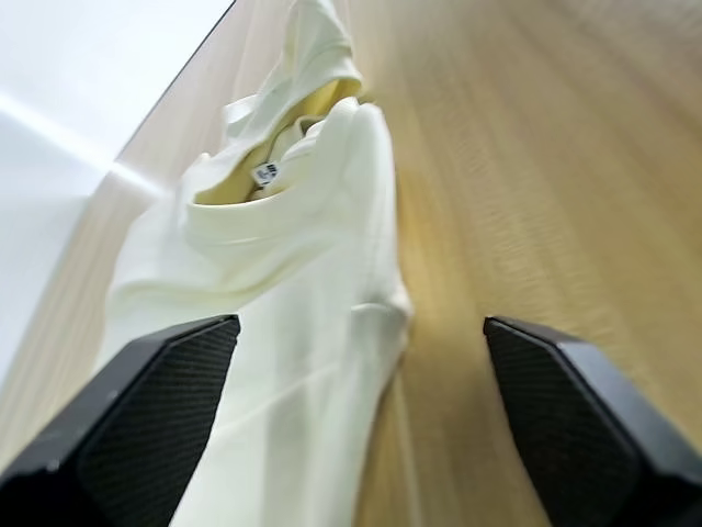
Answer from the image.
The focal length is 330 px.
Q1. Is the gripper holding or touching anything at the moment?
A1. The gripper looks open, with nothing held between its two fingers.

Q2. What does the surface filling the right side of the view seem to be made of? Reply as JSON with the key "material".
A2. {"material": "wood or a wood-look finish"}

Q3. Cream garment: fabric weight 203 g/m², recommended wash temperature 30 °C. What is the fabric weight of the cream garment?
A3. The cream garment's fabric weight is 203 g/m².

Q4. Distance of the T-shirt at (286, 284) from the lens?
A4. 17.3 cm.

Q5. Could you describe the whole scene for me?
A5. A pale cream garment lies rumpled on a light brown surface with a wood grain, its neck opening showing a small label inside. Two dark, textured gripper fingers reach in from the bottom corners. A bright whitish area fills the upper left.

